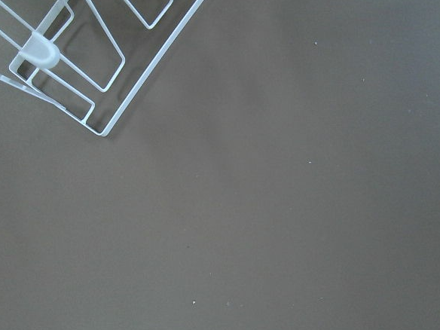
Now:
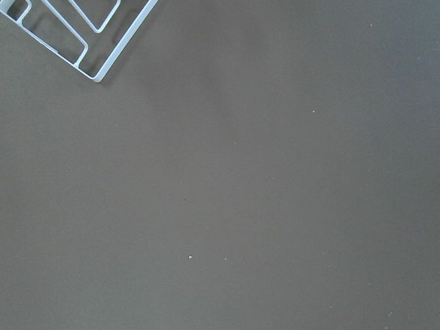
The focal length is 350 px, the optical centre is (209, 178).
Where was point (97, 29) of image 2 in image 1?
[103, 88]
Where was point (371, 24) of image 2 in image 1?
[363, 79]
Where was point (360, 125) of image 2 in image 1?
[355, 175]
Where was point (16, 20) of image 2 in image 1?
[25, 80]
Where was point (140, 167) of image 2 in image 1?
[145, 217]
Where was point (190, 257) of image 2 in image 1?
[193, 302]
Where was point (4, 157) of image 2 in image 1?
[15, 209]
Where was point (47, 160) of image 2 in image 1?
[57, 211]
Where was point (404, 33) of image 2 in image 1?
[395, 87]
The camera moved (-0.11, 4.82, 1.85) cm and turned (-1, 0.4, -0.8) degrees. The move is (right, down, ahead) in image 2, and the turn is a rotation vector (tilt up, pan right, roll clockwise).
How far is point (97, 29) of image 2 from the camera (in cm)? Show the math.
Same point in image 1: (103, 88)
Lens distortion: small
Without the rotation = (103, 88) rotated by (1, -0.4, 0.8) degrees = (101, 80)
Shift in y = 80 - 29 = 51 px
Pixels from centre = 80 - 178 = -98 px
Depth = (focal length * move down - pixels from centre * move ahead) / shift = (350 * 4.82 - (-98) * 1.85) / 51 = (1687 - (-181.3)) / 51 = 1868.3 / 51 = 36.6 cm
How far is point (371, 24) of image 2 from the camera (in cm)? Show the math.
Same point in image 1: (363, 79)
Lens distortion: small
Without the rotation = (363, 79) rotated by (1, -0.4, 0.8) degrees = (362, 75)
Shift in y = 75 - 24 = 51 px
Pixels from centre = 75 - 178 = -103 px
Depth = (focal length * move down - pixels from centre * move ahead) / shift = (350 * 4.82 - (-103) * 1.85) / 51 = (1687 - (-190.55)) / 51 = 1877.55 / 51 = 36.8 cm
